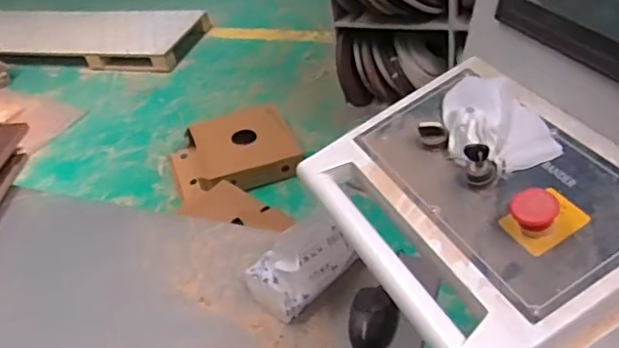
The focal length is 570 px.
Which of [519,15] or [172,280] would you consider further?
[172,280]

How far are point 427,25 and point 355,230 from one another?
1742mm

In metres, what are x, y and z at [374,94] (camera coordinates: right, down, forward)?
(0.285, -0.344, 2.466)

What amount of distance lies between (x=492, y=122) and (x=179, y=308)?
1.951 ft

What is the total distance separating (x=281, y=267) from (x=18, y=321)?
1.563 feet

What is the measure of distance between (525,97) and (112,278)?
2.443 feet

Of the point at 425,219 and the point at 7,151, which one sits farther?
the point at 7,151

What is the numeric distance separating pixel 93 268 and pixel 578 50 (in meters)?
0.849

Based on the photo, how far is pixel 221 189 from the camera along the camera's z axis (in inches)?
77.50

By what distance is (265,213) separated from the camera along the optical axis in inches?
69.69

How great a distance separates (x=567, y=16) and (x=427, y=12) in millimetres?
1663

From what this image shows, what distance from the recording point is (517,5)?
59.1cm

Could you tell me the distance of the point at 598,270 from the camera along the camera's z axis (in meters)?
0.449

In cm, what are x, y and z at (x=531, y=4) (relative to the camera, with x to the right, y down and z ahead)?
(22.5, -17.2, 57.6)

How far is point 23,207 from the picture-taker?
3.704 feet

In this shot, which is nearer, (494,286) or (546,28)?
(494,286)

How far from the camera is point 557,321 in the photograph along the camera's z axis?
0.424 m

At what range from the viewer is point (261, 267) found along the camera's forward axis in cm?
86.8

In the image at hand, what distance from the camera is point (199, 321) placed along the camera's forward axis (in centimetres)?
89.3

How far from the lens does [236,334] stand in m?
0.869

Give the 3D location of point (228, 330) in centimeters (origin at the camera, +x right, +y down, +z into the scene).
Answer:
(-12.5, 24.3, 87.6)

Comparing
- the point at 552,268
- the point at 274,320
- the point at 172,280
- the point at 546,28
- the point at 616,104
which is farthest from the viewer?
the point at 172,280

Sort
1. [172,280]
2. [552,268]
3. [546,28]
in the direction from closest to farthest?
[552,268], [546,28], [172,280]
